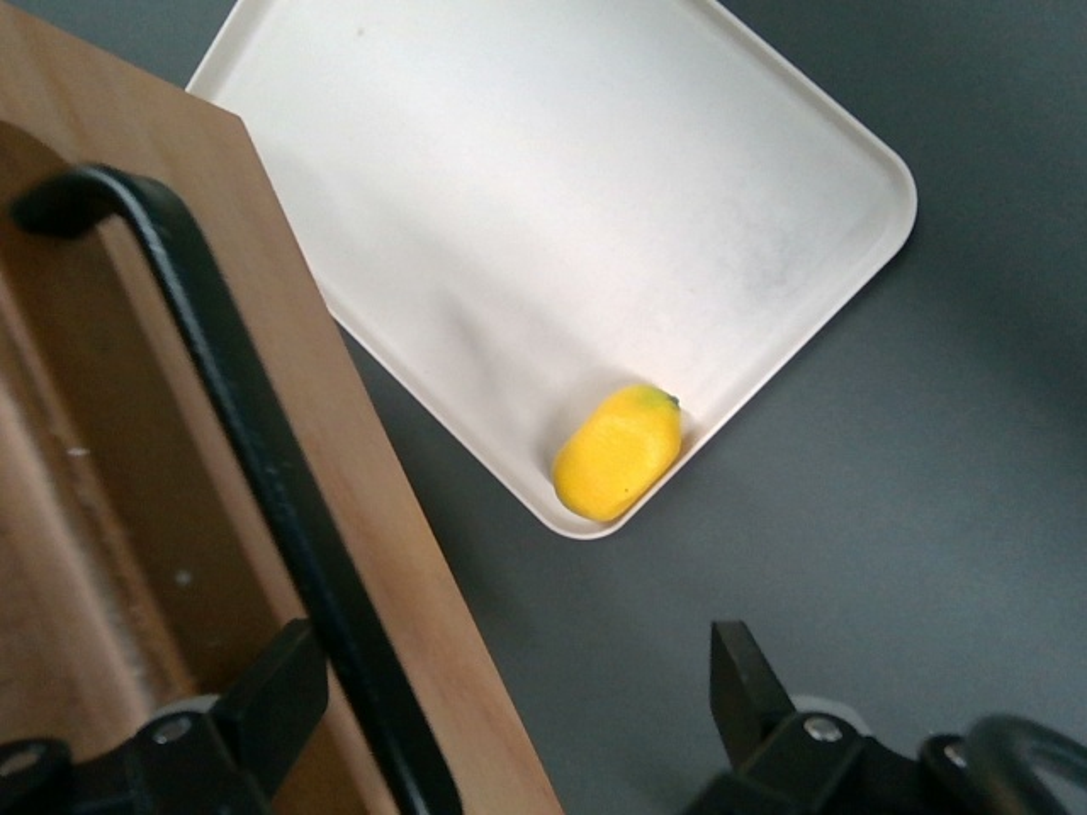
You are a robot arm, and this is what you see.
With depth measured from the camera, does `depth(the lemon) > depth(the handle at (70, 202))` hold?
A. no B. yes
B

Would `dist(the handle) < dist(the lemon)` evaluate to true, with dist measured from the camera?
A. no B. yes
B

Does moving the lemon a short way to the right in the image take it farther from the handle?
A. no B. yes
B

A curtain drawn sideways across the camera's view hides the handle sooner than the lemon. Was it drawn from the left or right?
A. left B. right
A

In a y-up frame laid over the photo, is the y component of the offset vector from the lemon toward the handle negative or positive?
A. positive B. negative
A

